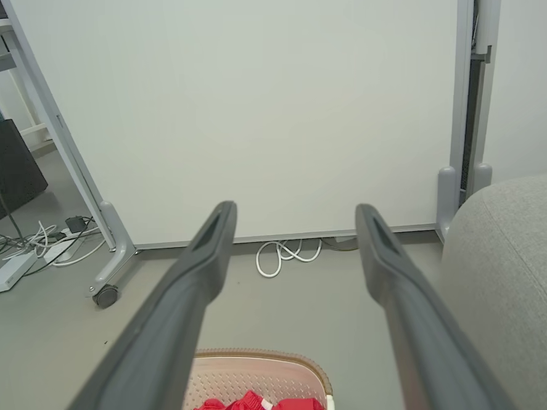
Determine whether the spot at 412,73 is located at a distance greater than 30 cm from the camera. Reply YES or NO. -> YES.
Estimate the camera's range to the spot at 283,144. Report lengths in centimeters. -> 73.5 cm.
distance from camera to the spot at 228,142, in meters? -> 0.760 m.
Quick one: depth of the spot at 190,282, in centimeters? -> 7.7 cm.
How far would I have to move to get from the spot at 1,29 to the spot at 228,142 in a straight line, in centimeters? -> 64.3 cm.
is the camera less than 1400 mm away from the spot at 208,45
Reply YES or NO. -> YES.
